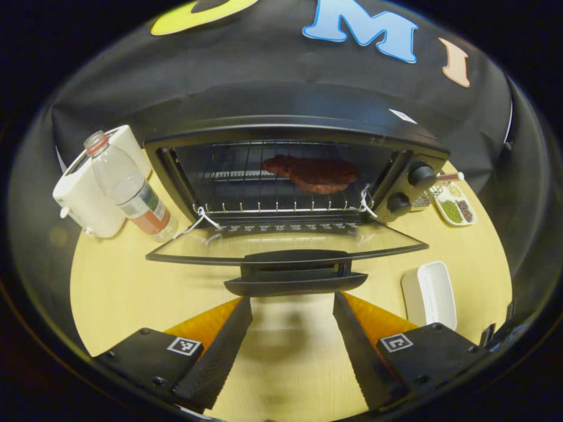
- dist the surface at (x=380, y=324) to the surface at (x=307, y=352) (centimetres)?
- Close to 15.8 centimetres.
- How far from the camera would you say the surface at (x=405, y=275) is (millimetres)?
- It's about 220 millimetres away.
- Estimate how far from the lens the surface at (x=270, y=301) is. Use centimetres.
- Close to 21.6 centimetres.
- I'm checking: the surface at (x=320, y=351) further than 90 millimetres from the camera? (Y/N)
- Y.
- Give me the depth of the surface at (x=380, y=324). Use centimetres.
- Looks like 7.9 centimetres.
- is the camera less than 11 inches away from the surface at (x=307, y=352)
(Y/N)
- Y.
